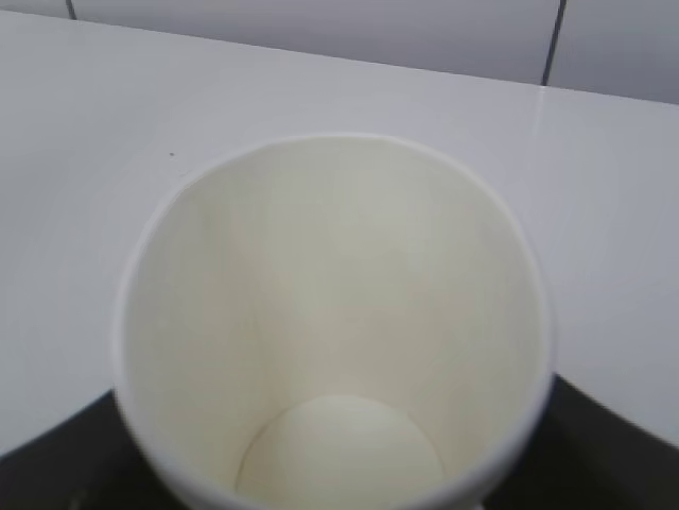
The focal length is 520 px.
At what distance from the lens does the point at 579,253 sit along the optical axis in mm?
213

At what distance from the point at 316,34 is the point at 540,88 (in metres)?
0.18

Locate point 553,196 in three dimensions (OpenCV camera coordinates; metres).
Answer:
(0.098, -0.019, 0.243)

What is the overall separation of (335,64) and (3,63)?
0.24m

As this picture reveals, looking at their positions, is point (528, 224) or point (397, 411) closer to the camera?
point (397, 411)

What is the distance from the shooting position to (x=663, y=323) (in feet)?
0.60

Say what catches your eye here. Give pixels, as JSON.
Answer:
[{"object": "cup", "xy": [334, 330]}]

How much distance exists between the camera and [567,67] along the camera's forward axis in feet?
1.17

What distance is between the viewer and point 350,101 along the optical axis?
0.33m

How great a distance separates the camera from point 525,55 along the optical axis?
1.194 feet

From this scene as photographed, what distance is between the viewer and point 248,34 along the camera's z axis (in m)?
0.43

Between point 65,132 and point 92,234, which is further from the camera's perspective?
point 65,132

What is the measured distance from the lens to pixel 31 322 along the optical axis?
189mm

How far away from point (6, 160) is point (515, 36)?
321mm

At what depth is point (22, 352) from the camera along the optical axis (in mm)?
179

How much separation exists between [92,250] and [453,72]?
11.11 inches

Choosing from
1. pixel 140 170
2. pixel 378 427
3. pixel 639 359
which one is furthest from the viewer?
pixel 140 170

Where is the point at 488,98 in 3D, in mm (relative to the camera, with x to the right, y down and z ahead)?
(91, -86, 326)
